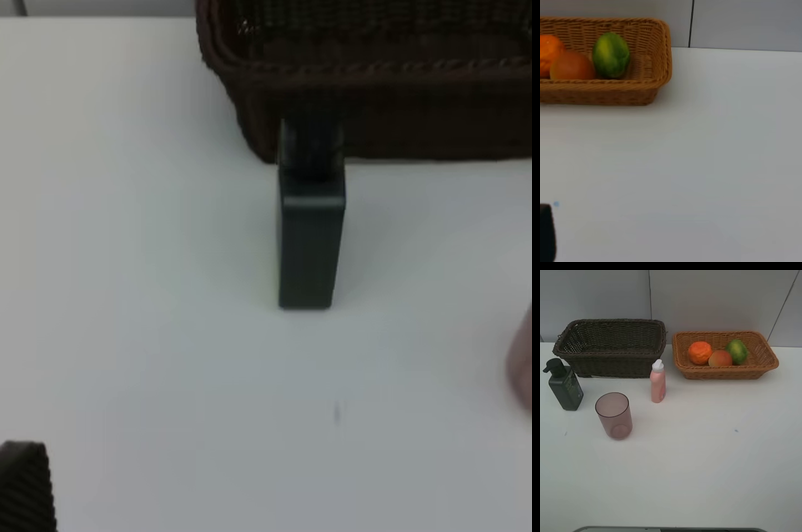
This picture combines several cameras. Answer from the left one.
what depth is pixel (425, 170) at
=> About 21.3 in.
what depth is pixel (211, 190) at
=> About 20.6 in.
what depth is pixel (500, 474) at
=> About 16.0 in.
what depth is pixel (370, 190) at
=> About 20.8 in.
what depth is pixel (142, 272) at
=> About 18.8 in.
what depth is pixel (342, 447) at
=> About 16.2 in.
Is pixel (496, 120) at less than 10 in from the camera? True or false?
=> False.
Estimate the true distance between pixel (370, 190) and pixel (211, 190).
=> About 4.3 in.
